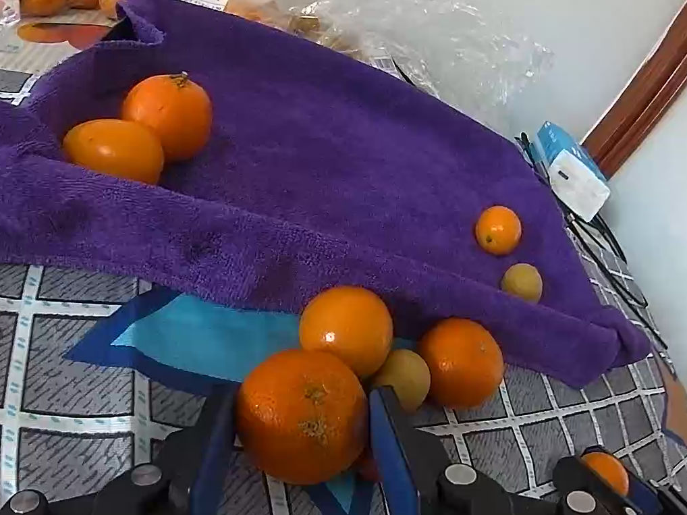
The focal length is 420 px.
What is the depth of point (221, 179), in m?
0.184
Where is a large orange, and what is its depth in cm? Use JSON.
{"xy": [302, 411], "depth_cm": 10.8}
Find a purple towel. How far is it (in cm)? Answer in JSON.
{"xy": [333, 173], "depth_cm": 22.4}
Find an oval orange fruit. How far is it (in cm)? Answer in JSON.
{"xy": [111, 146], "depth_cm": 13.4}
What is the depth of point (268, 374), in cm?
11.5
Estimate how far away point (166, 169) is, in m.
0.170
